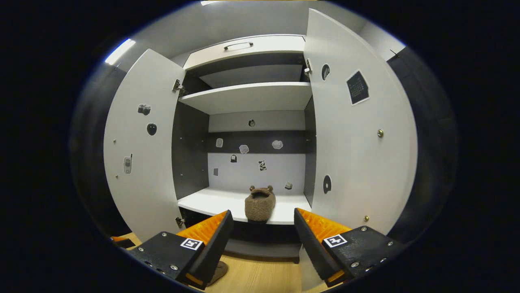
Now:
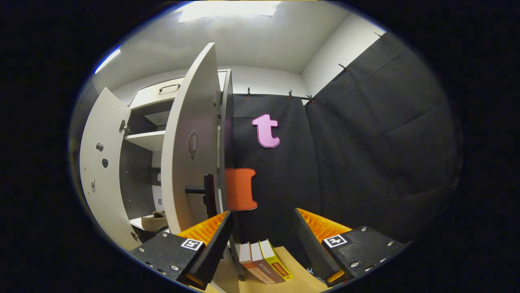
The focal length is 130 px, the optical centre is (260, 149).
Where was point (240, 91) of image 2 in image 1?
hidden
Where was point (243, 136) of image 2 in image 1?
hidden
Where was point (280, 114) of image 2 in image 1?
hidden
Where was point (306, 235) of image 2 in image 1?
on the gripper
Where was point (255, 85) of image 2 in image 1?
hidden
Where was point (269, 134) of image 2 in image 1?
hidden
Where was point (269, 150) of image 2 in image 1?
hidden
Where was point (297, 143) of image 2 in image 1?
hidden
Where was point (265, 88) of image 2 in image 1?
hidden
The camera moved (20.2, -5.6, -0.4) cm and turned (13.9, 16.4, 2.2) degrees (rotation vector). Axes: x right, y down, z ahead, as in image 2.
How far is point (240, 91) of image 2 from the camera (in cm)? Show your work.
In image 1: hidden, so can't triangulate
Depth ≈ 152.1 cm
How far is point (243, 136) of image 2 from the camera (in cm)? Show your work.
In image 1: hidden, so can't triangulate
Depth ≈ 88.0 cm
